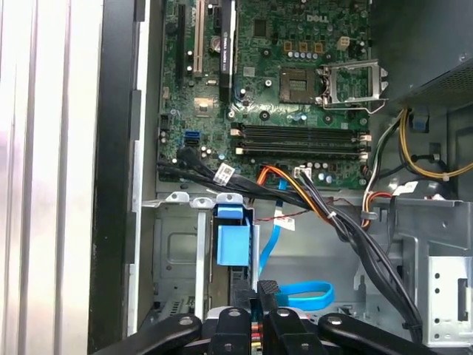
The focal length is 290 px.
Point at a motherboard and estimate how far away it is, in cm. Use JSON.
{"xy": [261, 92], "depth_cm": 34.1}
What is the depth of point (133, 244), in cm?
17.9
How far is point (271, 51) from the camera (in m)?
0.344
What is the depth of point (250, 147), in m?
0.326
